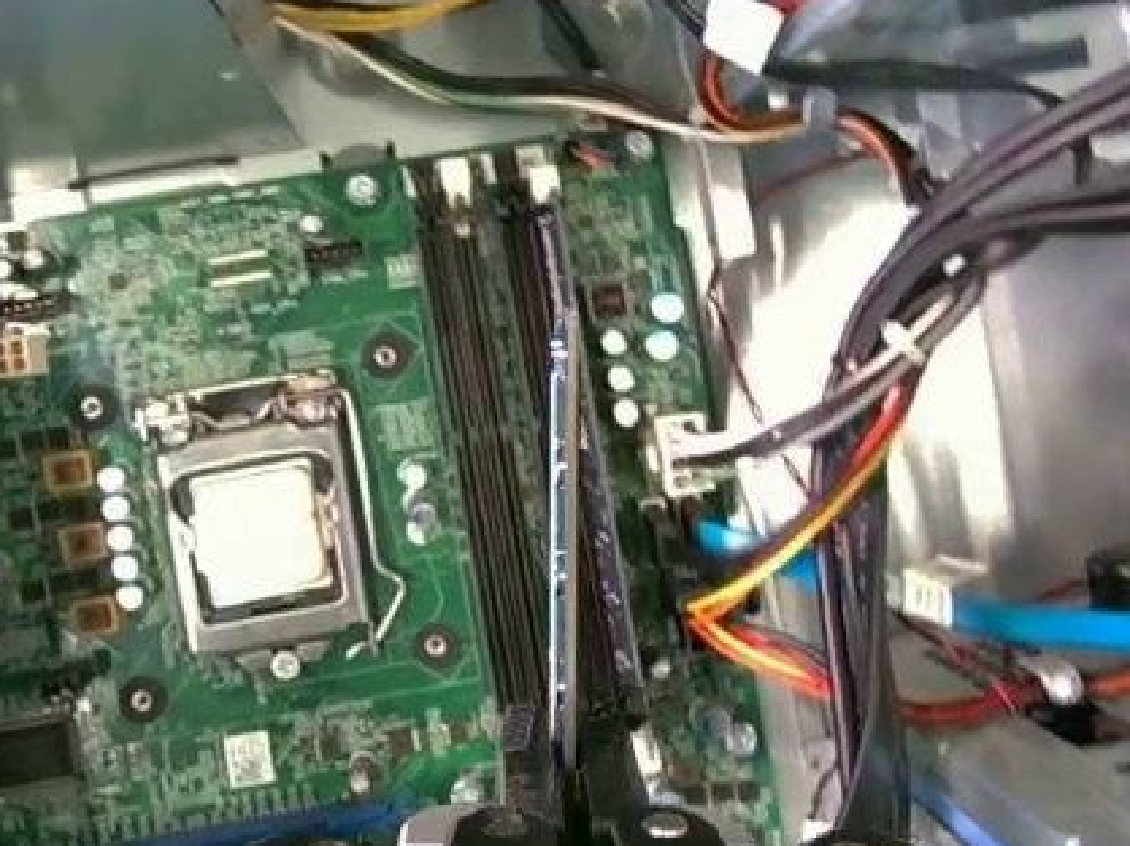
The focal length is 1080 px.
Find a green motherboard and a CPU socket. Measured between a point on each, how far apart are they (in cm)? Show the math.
Green motherboard: pixel (114, 523), depth ≈ 26.9 cm
CPU socket: pixel (260, 460), depth ≈ 26.8 cm
Offset in the image plane ≈ 4.0 cm
Depth offset = 26.9 − 26.8 = 0.1 cm
Total distance = √(offset in the image plane² + depth offset²) = √(4.0² + 0.1²) = 4.0 cm
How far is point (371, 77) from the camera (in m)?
0.287
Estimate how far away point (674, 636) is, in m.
0.276
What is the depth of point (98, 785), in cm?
26.8
